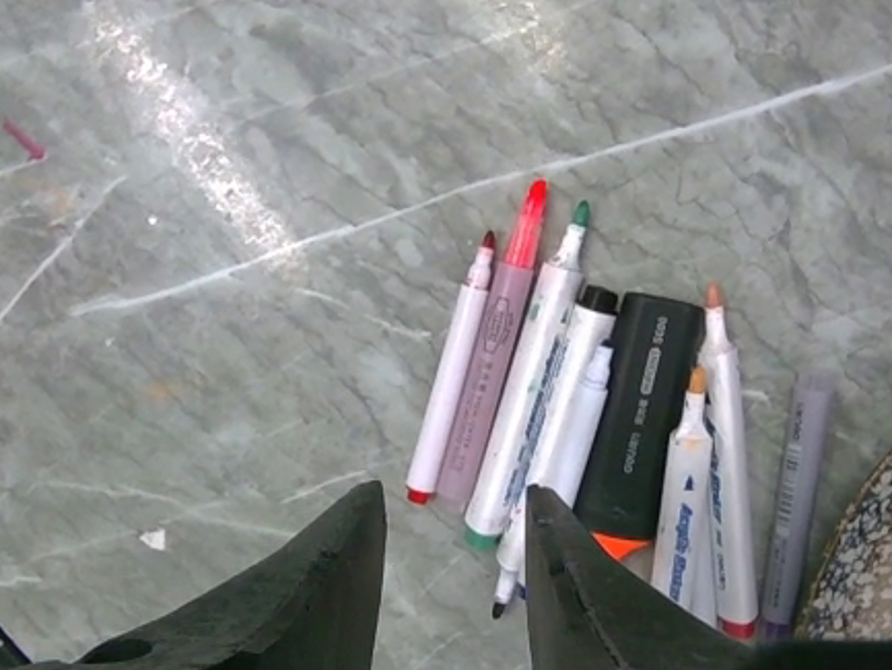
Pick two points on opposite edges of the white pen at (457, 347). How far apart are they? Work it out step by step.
Actual size ≈ 8.7 cm
Edges: (416, 501), (489, 233)
Size in the image = √((489 − 416)² + (501 − 233)²) = 278 px
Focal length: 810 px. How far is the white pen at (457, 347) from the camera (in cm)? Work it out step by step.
Depth = focal length × actual size ÷ size in the image = 810 × 8.7 ÷ 278 = 25.3 cm
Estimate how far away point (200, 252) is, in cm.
25.7
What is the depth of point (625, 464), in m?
0.242
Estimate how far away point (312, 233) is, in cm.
25.3
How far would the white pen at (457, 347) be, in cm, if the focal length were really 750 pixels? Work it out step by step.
Depth = focal length × actual size ÷ size in the image = 750 × 8.7 ÷ 278 = 23.5 cm
